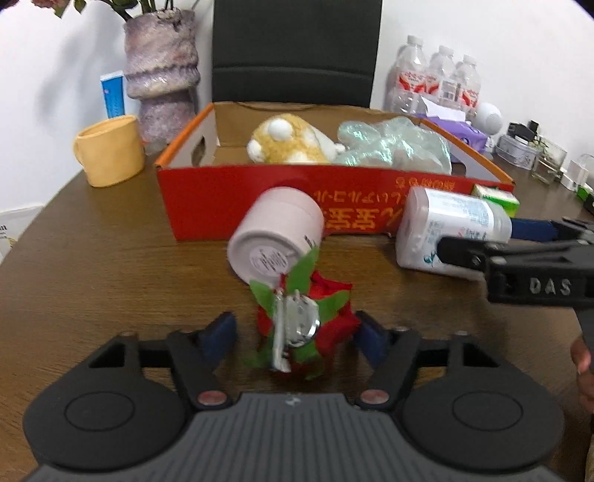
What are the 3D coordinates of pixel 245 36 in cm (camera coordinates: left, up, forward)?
(7.3, 31.5, 31.6)

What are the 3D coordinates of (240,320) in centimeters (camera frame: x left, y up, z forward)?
(3.5, -4.6, 17.2)

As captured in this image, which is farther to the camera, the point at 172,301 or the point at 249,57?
the point at 249,57

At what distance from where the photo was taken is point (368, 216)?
0.736ft

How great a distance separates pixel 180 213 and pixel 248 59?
291mm

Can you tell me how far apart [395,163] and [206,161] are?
22.2 cm

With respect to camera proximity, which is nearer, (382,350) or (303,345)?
(382,350)

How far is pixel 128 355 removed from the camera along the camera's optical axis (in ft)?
0.243

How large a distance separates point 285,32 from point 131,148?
278 millimetres

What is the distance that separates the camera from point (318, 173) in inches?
7.60

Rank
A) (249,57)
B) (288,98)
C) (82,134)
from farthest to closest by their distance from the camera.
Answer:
(288,98), (249,57), (82,134)

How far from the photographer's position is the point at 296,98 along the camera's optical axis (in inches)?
15.29

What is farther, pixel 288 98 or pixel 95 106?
pixel 95 106

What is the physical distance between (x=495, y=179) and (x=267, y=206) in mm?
250

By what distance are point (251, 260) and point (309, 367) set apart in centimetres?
7.9

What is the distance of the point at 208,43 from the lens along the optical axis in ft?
1.306

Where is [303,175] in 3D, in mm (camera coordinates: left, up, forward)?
(-6, 52, 194)

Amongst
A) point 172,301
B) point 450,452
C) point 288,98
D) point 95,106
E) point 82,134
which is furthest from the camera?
point 95,106

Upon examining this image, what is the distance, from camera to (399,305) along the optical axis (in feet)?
0.614

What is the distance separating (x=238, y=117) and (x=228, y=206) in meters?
0.228

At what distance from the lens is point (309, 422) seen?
5.1 centimetres

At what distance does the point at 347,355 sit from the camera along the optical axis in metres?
0.156

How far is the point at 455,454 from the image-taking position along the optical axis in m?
0.036
